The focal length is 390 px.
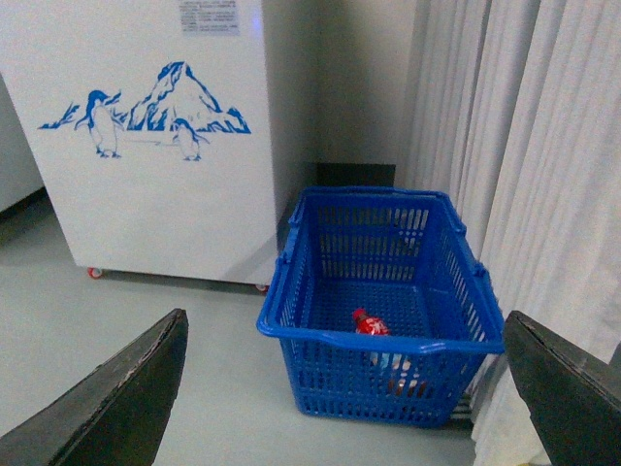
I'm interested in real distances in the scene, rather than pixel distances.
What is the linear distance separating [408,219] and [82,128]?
2.192ft

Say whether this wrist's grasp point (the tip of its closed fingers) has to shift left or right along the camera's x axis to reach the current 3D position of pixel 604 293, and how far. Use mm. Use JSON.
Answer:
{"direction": "right", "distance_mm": 281}

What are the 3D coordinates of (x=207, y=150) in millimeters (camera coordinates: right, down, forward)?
(-192, -160, 714)

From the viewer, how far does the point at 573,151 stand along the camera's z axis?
14.84 inches

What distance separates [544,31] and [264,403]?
68.1 centimetres

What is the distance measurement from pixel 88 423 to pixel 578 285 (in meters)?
0.458

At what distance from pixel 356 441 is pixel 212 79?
64.9 cm

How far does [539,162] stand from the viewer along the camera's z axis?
1.442 ft

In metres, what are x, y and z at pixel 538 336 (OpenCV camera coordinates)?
(0.052, 0.022, 0.087)

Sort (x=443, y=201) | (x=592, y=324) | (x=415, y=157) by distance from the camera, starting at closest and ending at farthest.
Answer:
(x=592, y=324) < (x=443, y=201) < (x=415, y=157)

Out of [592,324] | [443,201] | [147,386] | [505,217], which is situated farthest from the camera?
[443,201]

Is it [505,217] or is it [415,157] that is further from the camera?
[415,157]

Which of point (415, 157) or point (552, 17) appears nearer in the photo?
point (552, 17)

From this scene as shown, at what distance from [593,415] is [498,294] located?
1.826ft

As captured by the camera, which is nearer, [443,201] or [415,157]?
[443,201]

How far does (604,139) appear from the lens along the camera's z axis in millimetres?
338

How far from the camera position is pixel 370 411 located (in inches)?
25.17

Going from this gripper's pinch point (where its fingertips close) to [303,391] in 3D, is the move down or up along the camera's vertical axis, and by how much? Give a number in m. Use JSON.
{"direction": "down", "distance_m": 0.229}

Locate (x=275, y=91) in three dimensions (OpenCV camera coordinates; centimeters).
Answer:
(-6.4, -26.2, 69.1)

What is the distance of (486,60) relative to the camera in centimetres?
55.1

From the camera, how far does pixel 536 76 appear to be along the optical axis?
0.441m

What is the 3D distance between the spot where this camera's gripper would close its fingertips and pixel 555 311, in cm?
43.2

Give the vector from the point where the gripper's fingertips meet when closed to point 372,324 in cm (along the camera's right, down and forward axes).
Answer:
(11.3, 15.0, 66.5)

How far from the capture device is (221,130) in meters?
0.688

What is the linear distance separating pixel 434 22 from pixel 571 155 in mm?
719

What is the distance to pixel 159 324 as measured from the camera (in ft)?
0.294

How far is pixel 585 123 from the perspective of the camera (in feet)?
1.181
